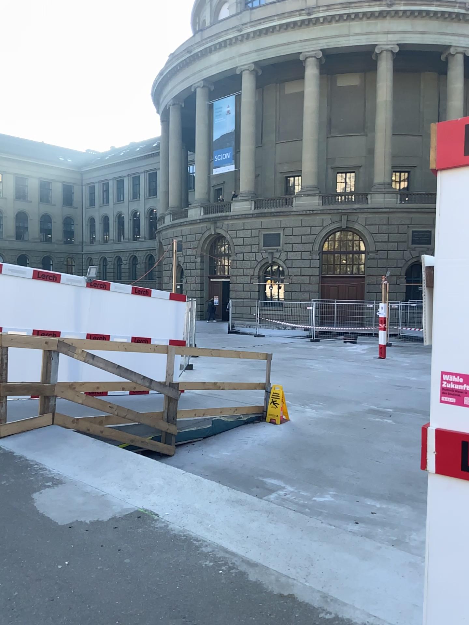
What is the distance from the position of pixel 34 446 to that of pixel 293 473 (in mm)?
2397

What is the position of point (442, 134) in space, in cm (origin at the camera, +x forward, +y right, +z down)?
(165, 66, -55)

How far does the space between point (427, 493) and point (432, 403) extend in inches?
12.5

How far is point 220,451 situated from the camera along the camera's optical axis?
470 centimetres

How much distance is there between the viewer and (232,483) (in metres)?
3.99

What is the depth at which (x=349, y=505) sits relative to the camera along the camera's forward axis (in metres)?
3.56

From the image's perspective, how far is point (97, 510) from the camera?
3541 mm

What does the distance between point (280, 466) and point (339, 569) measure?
4.88 feet

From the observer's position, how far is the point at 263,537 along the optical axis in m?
3.16

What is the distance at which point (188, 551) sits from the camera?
9.83ft

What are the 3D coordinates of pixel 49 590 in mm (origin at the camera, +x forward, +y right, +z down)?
(2633, -939, 1451)

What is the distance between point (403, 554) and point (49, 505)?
2351 millimetres

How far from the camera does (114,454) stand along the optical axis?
183 inches

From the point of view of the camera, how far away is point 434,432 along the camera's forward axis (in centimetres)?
167

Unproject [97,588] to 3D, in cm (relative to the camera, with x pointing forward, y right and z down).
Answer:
(265, -70, 145)

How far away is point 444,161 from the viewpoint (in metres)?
1.62
